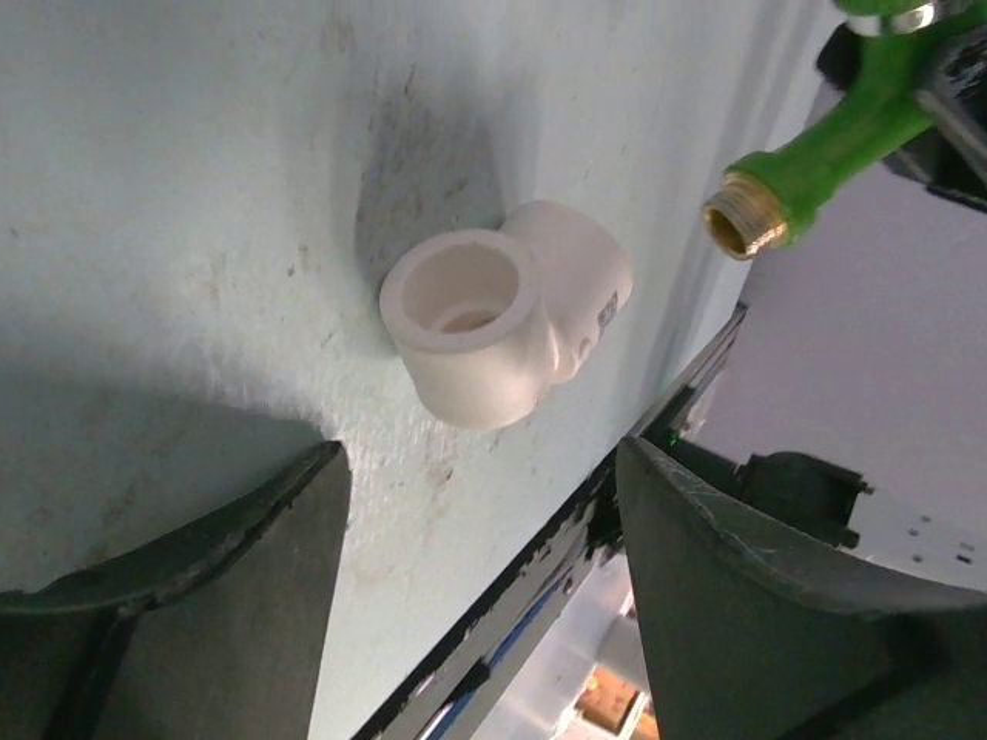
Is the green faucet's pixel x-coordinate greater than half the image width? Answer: yes
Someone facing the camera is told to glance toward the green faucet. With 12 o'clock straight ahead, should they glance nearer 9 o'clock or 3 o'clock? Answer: 9 o'clock
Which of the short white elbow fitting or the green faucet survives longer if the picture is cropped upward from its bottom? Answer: the green faucet
